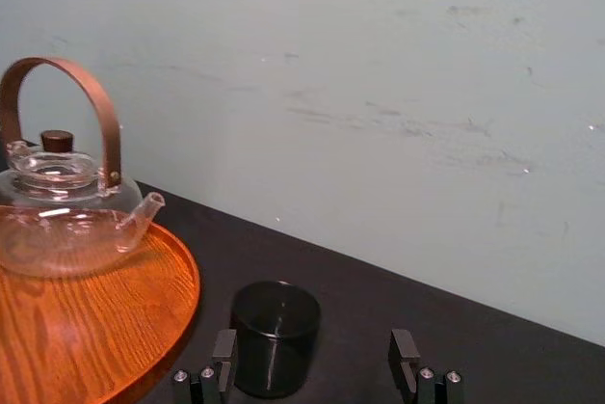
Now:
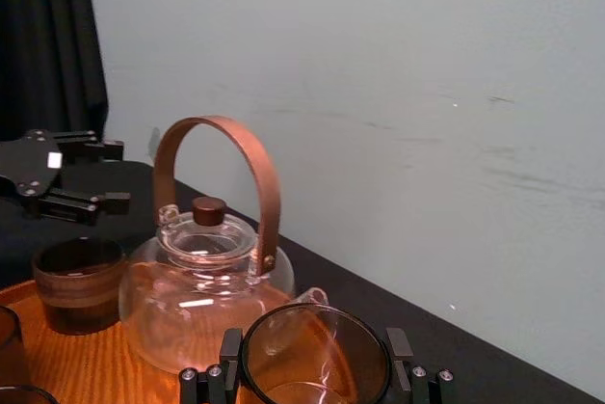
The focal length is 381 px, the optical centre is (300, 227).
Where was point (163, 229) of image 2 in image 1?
[14, 159]
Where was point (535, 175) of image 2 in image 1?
[317, 111]
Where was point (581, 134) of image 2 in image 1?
[340, 81]
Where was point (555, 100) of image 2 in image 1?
[324, 57]
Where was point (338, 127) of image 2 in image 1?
[176, 79]
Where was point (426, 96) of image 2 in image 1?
[241, 52]
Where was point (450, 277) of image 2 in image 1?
[273, 196]
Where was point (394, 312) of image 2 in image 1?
[233, 227]
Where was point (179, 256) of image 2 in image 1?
[33, 177]
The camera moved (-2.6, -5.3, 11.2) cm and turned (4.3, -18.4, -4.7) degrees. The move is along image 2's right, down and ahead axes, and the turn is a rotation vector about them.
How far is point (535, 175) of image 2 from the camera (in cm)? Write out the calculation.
Same point in image 1: (317, 111)
Lens distortion: small
Corrected for the turn = (317, 111) rotated by (-4.3, 18.4, 4.7) degrees = (453, 142)
Disparity in x = 453 - 535 = -82 px
Pixels from centre = 453 - 300 = 153 px
Depth = (focal length × move right - pixels from centre × move ahead) / disparity = (381 × (-2.6) - 153 × 11.2) / (-82) = (-990.6 - 1713.6) / (-82) = -2704.2 / (-82) = 33.0 cm
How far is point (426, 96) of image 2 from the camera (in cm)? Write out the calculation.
Same point in image 1: (241, 52)
Lens distortion: small
Corrected for the turn = (241, 52) rotated by (-4.3, 18.4, 4.7) degrees = (377, 85)
Disparity in x = 377 - 426 = -49 px
Pixels from centre = 377 - 300 = 77 px
Depth = (focal length × move right - pixels from centre × move ahead) / disparity = (381 × (-2.6) - 77 × 11.2) / (-49) = (-990.6 - 862.4) / (-49) = -1853 / (-49) = 37.8 cm
